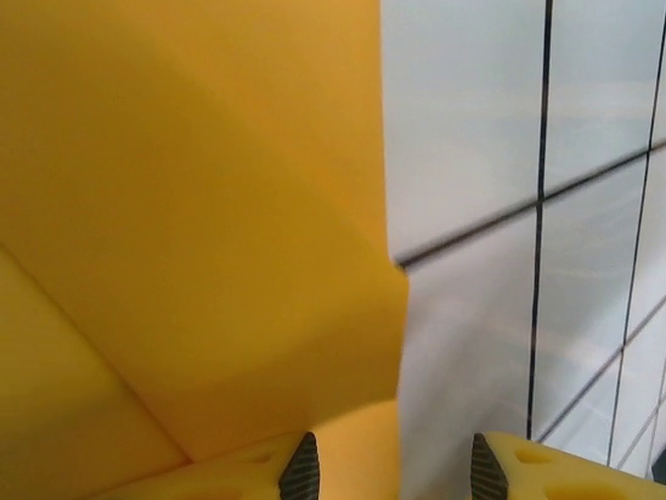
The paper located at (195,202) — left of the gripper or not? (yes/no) Yes.
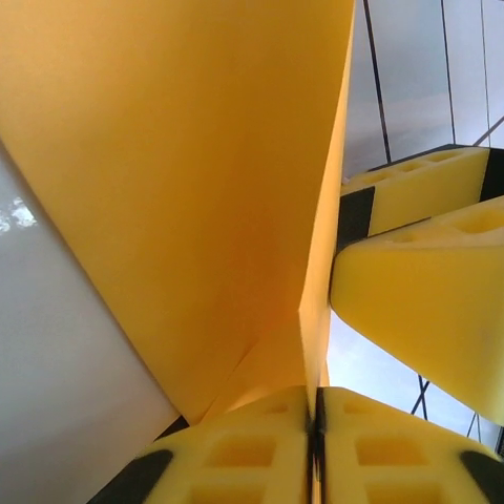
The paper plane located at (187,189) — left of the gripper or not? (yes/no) Yes.
